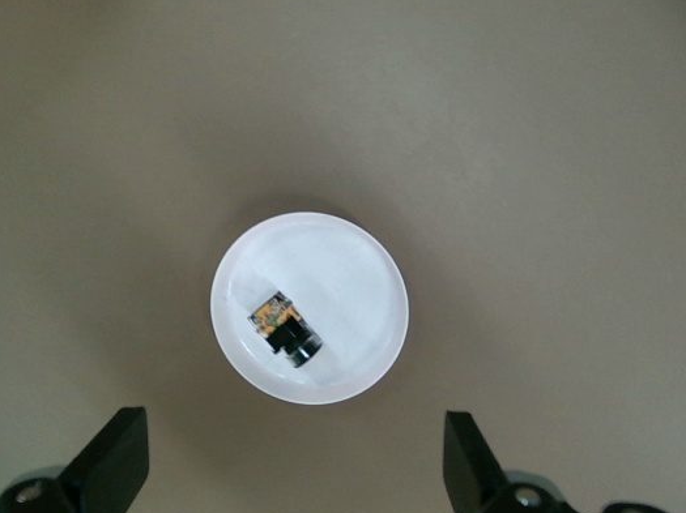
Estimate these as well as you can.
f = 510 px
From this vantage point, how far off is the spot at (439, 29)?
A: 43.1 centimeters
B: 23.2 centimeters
A
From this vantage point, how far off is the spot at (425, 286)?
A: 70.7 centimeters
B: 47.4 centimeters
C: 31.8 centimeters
B
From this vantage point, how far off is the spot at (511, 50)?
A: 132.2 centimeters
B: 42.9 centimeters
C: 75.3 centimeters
B
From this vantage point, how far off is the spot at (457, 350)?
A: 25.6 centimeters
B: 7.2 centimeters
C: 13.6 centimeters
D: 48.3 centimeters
D
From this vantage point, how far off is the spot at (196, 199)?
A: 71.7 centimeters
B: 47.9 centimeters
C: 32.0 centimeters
B
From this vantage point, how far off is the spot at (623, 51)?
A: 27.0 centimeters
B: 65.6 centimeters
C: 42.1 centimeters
C
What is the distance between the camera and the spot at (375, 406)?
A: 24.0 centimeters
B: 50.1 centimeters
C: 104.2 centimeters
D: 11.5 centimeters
B
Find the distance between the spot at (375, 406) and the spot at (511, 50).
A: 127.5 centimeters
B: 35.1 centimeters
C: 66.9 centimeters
B
